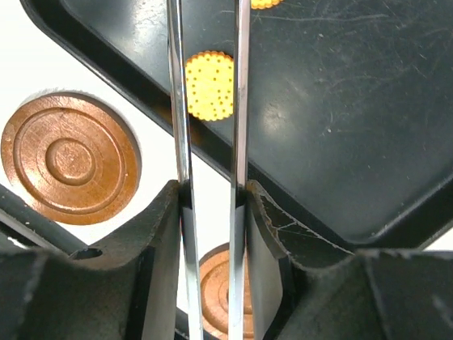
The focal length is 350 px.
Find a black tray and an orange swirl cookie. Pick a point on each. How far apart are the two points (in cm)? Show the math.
Black tray: pixel (406, 48), depth ~ 23.6 cm
Orange swirl cookie: pixel (210, 64), depth ~ 23.6 cm
Difference across the image ~ 13.3 cm
Depth difference = 23.6 - 23.6 = 0.0 cm
Distance = sqrt(difference across the image**2 + depth difference**2) = sqrt(13.3**2 + 0.0**2) = 13.3 cm
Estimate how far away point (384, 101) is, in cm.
24.9
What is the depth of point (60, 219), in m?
0.288
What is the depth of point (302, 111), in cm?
25.5
